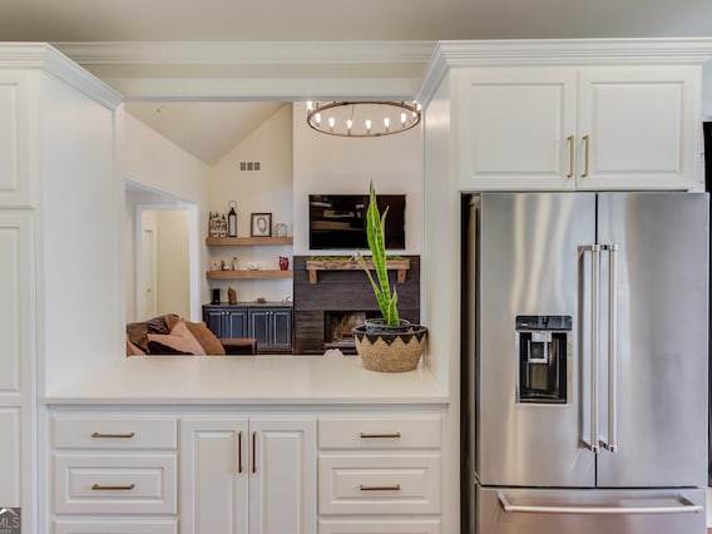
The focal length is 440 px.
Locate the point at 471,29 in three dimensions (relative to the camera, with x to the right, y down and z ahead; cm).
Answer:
(57, -116, 218)

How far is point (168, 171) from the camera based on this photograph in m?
5.13

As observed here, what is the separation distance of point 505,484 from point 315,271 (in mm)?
4456

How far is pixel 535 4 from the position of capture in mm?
1974

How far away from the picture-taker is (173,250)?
288 inches

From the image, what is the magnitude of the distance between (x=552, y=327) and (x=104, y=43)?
8.20 ft

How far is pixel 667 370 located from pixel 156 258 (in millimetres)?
7029

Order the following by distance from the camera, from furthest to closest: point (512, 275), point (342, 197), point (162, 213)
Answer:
point (162, 213)
point (342, 197)
point (512, 275)

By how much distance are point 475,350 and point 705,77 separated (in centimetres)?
211

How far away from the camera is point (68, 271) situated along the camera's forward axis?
6.17 ft

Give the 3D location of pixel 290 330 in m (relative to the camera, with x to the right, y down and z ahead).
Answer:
(-0.96, 0.92, 6.35)

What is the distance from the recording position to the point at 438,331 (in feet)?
6.52

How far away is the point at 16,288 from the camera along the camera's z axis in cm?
169

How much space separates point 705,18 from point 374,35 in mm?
1549

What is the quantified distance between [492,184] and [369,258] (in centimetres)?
395

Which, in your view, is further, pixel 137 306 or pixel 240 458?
pixel 137 306

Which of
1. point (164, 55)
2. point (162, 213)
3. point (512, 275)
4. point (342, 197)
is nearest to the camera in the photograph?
point (512, 275)

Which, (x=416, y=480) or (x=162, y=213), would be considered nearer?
(x=416, y=480)

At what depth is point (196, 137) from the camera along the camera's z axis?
558 cm

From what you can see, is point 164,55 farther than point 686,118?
Yes

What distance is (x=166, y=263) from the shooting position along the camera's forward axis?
7.21m

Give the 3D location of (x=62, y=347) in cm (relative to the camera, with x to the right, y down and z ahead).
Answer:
(-125, 34, 183)

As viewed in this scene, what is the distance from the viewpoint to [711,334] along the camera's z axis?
2845 millimetres
